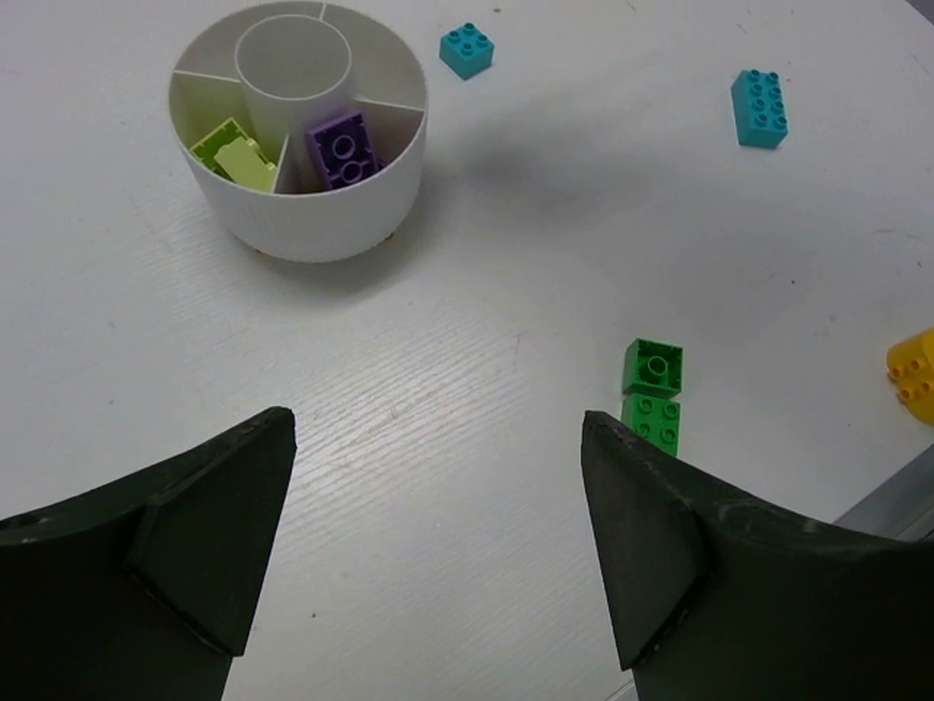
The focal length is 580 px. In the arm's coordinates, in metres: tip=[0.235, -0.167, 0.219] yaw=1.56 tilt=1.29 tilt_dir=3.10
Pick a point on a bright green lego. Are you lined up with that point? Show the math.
Bright green lego: at (653, 416)
Going straight down, the gripper lands at: (406, 522)
Offset right in the image ≈ 0.151 m
Offset up in the image ≈ 0.066 m
Image right, in the arm's axes = (cos(yaw), sin(yaw)) = (cos(1.56), sin(1.56)) = (0.011, 1.000)
Image up, in the arm's axes = (-sin(yaw), cos(yaw)) = (-1.000, 0.011)
Move = offset right × image right + offset up × image up = 0.151 × (0.011, 1.000) + 0.066 × (-1.000, 0.011) = (-0.064, 0.152) m
New position = tip + move = (0.235, -0.167) + (-0.064, 0.152) = (0.171, -0.015) m
Length of the move = √((-0.064)² + 0.152²) = 0.165 m
Lined up (within 0.02 m)? 0.165 ≥ 0.02, so no
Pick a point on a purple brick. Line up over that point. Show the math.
Purple brick: at (339, 145)
Going straight down, the gripper lands at: (406, 522)
Offset right in the image ≈ -0.050 m
Offset up in the image ≈ 0.191 m
Image right, in the arm's axes = (cos(yaw), sin(yaw)) = (cos(1.56), sin(1.56)) = (0.011, 1.000)
Image up, in the arm's axes = (-sin(yaw), cos(yaw)) = (-1.000, 0.011)
Move = offset right × image right + offset up × image up = -0.050 × (0.011, 1.000) + 0.191 × (-1.000, 0.011) = (-0.192, -0.048) m
New position = tip + move = (0.235, -0.167) + (-0.192, -0.048) = (0.043, -0.215) m
Length of the move = √((-0.192)² + (-0.048)²) = 0.198 m
Lined up already (within 0.02 m)? 0.198 ≥ 0.02, so no
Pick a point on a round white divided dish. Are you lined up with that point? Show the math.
Round white divided dish: at (280, 66)
Going straight down, the gripper lands at: (406, 522)
Offset right in the image ≈ -0.087 m
Offset up in the image ≈ 0.238 m
Image right, in the arm's axes = (cos(yaw), sin(yaw)) = (cos(1.56), sin(1.56)) = (0.011, 1.000)
Image up, in the arm's axes = (-sin(yaw), cos(yaw)) = (-1.000, 0.011)
Move = offset right × image right + offset up × image up = -0.087 × (0.011, 1.000) + 0.238 × (-1.000, 0.011) = (-0.239, -0.084) m
New position = tip + move = (0.235, -0.167) + (-0.239, -0.084) = (-0.004, -0.251) m
Length of the move = √((-0.239)² + (-0.084)²) = 0.253 m
Lined up (within 0.02 m)? 0.253 ≥ 0.02, so no
